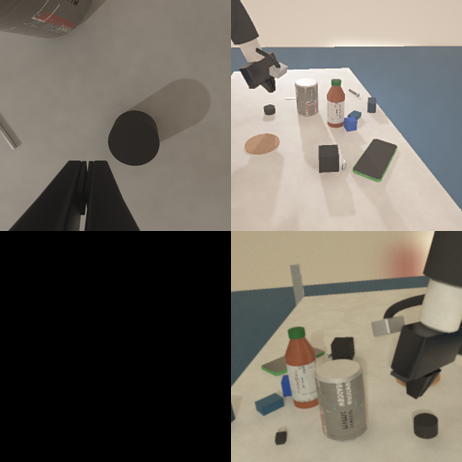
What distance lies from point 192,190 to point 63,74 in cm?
14.6

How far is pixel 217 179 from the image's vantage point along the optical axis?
0.161 meters

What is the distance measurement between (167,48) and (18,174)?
181 mm

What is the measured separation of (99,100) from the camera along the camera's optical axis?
0.155 meters

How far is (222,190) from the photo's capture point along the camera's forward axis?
163 millimetres

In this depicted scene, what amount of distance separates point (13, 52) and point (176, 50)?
0.421ft

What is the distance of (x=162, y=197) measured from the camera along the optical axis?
0.571 ft

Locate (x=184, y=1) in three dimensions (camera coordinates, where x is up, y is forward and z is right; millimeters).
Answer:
(75, 126, 45)

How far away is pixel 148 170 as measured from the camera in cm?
16.7

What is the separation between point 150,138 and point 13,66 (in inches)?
4.95

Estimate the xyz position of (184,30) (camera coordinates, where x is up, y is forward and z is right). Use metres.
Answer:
(0.058, 0.131, 0.046)

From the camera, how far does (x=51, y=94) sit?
15.9 cm

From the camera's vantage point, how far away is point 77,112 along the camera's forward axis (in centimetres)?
16.1

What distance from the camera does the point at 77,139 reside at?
0.554 feet

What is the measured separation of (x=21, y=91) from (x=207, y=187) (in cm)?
17.9

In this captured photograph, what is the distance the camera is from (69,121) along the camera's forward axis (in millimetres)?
165

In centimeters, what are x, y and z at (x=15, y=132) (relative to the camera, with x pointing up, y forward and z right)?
(-1.6, 17.6, -9.4)
